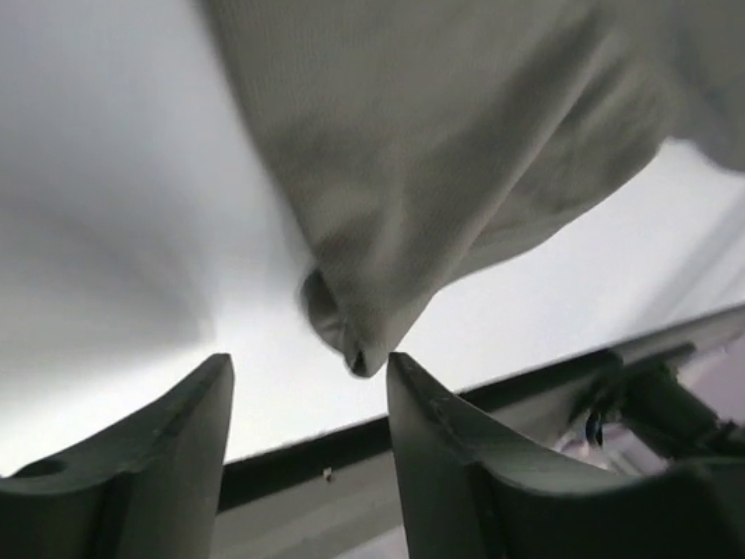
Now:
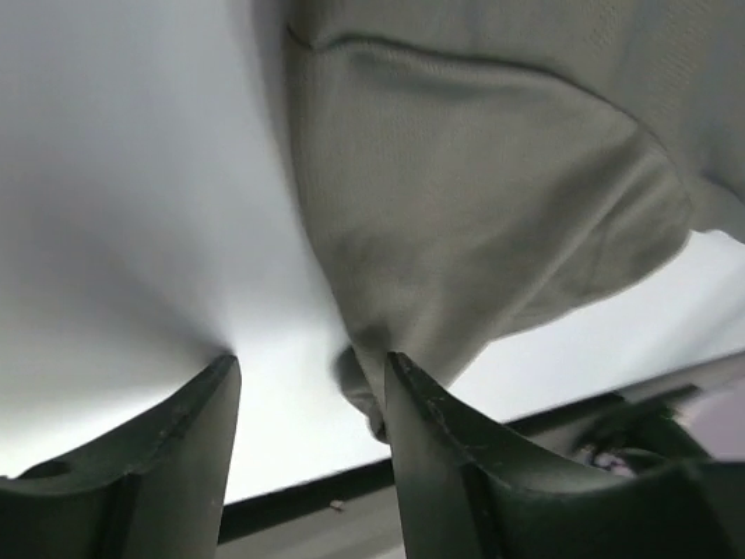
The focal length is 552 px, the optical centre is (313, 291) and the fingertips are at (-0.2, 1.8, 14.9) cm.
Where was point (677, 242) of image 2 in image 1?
[651, 148]
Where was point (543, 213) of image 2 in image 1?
[506, 105]
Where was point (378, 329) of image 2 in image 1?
[343, 238]
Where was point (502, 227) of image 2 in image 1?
[464, 121]
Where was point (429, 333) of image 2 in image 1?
[397, 246]
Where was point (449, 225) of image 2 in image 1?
[407, 119]
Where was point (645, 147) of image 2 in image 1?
[609, 29]
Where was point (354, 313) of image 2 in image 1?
[312, 220]
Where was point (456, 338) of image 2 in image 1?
[425, 252]
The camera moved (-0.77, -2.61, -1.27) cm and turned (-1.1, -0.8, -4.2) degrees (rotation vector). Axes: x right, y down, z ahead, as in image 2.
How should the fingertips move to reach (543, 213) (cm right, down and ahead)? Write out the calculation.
Match in image 1: (506, 105)
Lens distortion: small
Without the rotation = (506, 105) rotated by (1.1, 0.8, 4.2) degrees = (530, 107)
Shift in y = 107 - 213 = -106 px
Pixels from centre = 107 - 291 = -184 px
Depth = (focal length * move down - pixels from centre * move ahead) / shift = (552 * (-2.61) - (-184) * (-1.27)) / (-106) = (-1440.72 - 233.68) / (-106) = -1674.4 / (-106) = 15.8 cm
Right of the camera = (x - centre x) * depth / focal length = (543 - 313) * 15.8 / 552 = 6.6 cm
Down from the camera = (y - centre y) * depth / focal length = (213 - 291) * 15.8 / 552 = -2.2 cm
From the fingertips = (right, down, depth) - fingertips = (6.6, -2.2, 15.8) - (-0.2, 1.8, 14.9) = (6.8, -4.0, 0.9) cm
Between the fingers? no
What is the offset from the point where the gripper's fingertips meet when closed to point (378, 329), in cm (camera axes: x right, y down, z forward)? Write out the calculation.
Match in image 1: (343, 238)
Lens distortion: small
Without the rotation = (343, 238) rotated by (1.1, 0.8, 4.2) degrees = (355, 230)
Shift in y = 230 - 329 = -99 px
Pixels from centre = 230 - 291 = -61 px
Depth = (focal length * move down - pixels from centre * move ahead) / shift = (552 * (-2.61) - (-61) * (-1.27)) / (-99) = (-1440.72 - 77.47) / (-99) = -1518.19 / (-99) = 15.3 cm
Right of the camera = (x - centre x) * depth / focal length = (378 - 313) * 15.3 / 552 = 1.8 cm
Down from the camera = (y - centre y) * depth / focal length = (329 - 291) * 15.3 / 552 = 1.1 cm
From the fingertips = (right, down, depth) - fingertips = (1.8, 1.1, 15.3) - (-0.2, 1.8, 14.9) = (2.0, -0.7, 0.4) cm
Between the fingers? maybe
